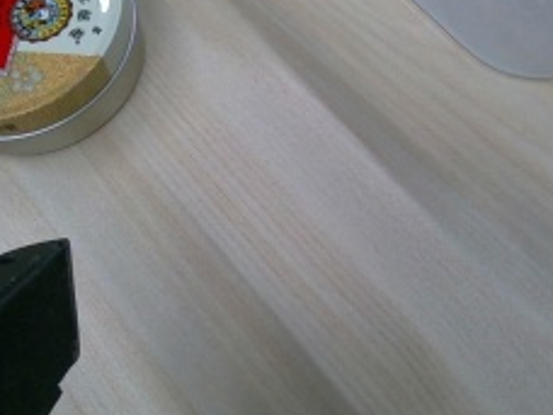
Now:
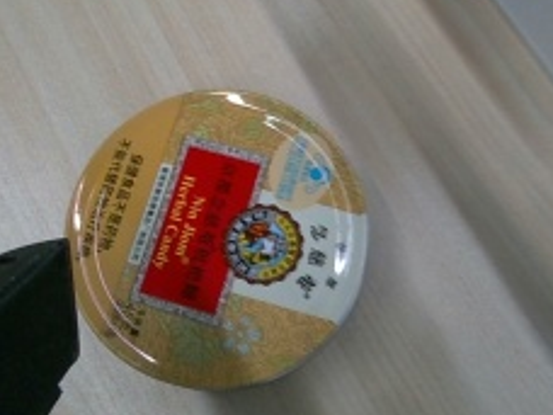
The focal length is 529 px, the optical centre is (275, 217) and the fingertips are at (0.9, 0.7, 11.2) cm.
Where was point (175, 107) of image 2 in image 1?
out of view
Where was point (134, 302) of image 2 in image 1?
out of view
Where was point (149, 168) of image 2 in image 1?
out of view
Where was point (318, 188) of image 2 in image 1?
out of view
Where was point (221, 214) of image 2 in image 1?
out of view
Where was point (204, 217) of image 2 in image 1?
out of view
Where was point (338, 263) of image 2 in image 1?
[101, 15]
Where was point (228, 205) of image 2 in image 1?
out of view
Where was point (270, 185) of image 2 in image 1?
out of view
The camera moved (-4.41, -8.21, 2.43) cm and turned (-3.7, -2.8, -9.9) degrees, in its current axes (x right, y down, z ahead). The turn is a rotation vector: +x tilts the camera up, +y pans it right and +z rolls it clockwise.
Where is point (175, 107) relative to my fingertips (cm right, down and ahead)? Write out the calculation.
Same point in image 1: out of view, so can't triangulate
Estimated depth ≈ 12.8 cm
Right of the camera = (x − centre x) × depth ÷ focal length = (175 − 275) × 12.8 ÷ 529 = -2.4 cm
Down from the camera = (y − centre y) × depth ÷ focal length = (107 − 217) × 12.8 ÷ 529 = -2.7 cm
From the fingertips = (right, down, depth) − fingertips = (-2.4, -2.7, 12.8) − (0.9, 0.7, 11.2) = (-3.3, -3.4, 1.6) cm
Would the fingertips close on that exact spot? no
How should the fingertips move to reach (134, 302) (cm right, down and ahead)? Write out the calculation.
Same point in image 1: out of view, so can't triangulate
Estimated depth ≈ 11.8 cm
Right of the camera = (x − centre x) × depth ÷ focal length = (134 − 275) × 11.8 ÷ 529 = -3.1 cm
Down from the camera = (y − centre y) × depth ÷ focal length = (302 − 217) × 11.8 ÷ 529 = 1.9 cm
From the fingertips = (right, down, depth) − fingertips = (-3.1, 1.9, 11.8) − (0.9, 0.7, 11.2) = (-4.0, 1.2, 0.6) cm
Would the fingertips close on that exact spot? maybe
